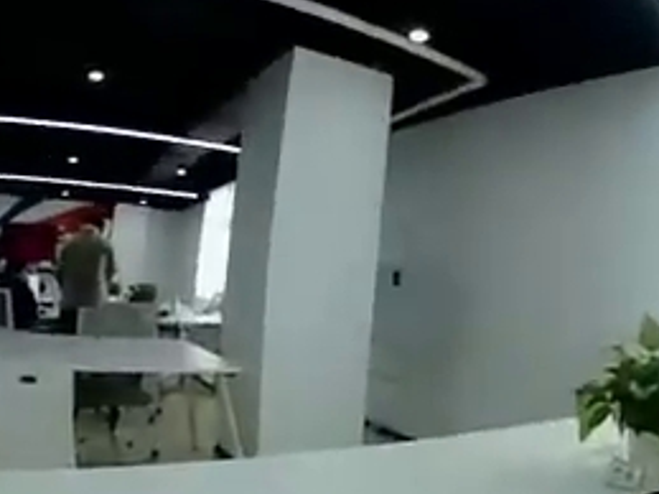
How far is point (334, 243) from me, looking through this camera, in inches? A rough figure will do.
Somewhere near 117 inches.
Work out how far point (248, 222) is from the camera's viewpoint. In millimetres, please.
I'd estimate 3051 millimetres.
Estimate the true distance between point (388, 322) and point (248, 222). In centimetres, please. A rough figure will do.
Best guess: 138 centimetres.
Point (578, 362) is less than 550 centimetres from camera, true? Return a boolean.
true
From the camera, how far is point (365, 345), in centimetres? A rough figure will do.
Estimated at 304 centimetres.
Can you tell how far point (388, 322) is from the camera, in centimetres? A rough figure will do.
385 centimetres or so.
